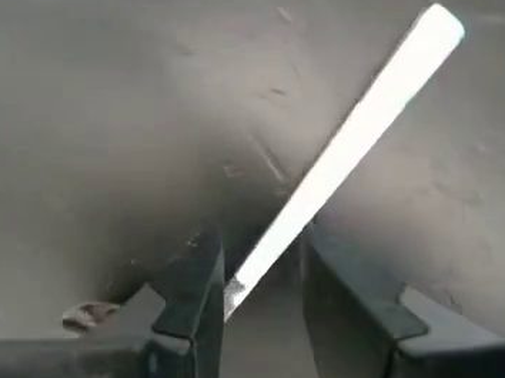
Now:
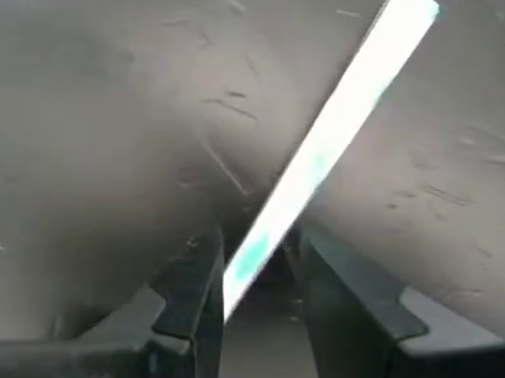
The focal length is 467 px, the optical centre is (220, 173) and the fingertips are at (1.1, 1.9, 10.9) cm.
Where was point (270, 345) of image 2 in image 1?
[277, 337]
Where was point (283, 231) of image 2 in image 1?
[304, 223]
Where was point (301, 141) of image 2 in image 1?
[331, 139]
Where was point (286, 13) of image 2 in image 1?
[328, 23]
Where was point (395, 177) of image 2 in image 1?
[412, 177]
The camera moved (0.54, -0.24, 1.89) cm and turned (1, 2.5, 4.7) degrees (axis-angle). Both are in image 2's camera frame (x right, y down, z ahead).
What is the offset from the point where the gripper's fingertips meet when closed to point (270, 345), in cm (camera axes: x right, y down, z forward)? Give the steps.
In image 1: (277, 337)
Lens distortion: small
Without the rotation = (277, 337) rotated by (-1, -2.5, -4.7) degrees = (270, 341)
Shift in y = 341 − 345 = -4 px, too small to triangulate
Depth ≈ 12.9 cm
Right of the camera = (x − centre x) × depth ÷ focal length = (270 − 220) × 12.9 ÷ 467 = 1.4 cm
Down from the camera = (y − centre y) × depth ÷ focal length = (345 − 173) × 12.9 ÷ 467 = 4.8 cm
From the fingertips = (right, down, depth) − fingertips = (1.4, 4.8, 12.9) − (1.1, 1.9, 10.9) = (0.3, 2.9, 2.0) cm
If I closed now, would that point be between the fingertips? no
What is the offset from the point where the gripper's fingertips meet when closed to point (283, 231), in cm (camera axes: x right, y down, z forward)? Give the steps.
In image 1: (304, 223)
Lens distortion: small
Without the rotation = (304, 223) rotated by (-1, -2.5, -4.7) degrees = (287, 225)
Shift in y = 225 − 231 = -6 px, too small to triangulate
Depth ≈ 12.9 cm
Right of the camera = (x − centre x) × depth ÷ focal length = (283 − 220) × 12.9 ÷ 467 = 1.7 cm
Down from the camera = (y − centre y) × depth ÷ focal length = (231 − 173) × 12.9 ÷ 467 = 1.6 cm
From the fingertips = (right, down, depth) − fingertips = (1.7, 1.6, 12.9) − (1.1, 1.9, 10.9) = (0.6, -0.3, 2.0) cm
If I closed now, would that point be between the fingertips? no
